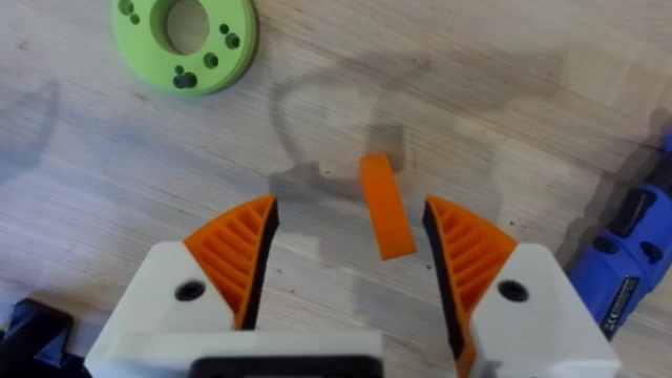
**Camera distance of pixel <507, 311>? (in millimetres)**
About 135 millimetres.

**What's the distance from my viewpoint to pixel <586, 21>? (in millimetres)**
About 255 millimetres.

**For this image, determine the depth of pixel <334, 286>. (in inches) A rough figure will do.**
About 13 inches.

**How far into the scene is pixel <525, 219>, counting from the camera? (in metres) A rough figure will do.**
About 0.30 metres.

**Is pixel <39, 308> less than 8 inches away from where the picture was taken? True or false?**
False.

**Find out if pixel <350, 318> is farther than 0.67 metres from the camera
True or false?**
False.

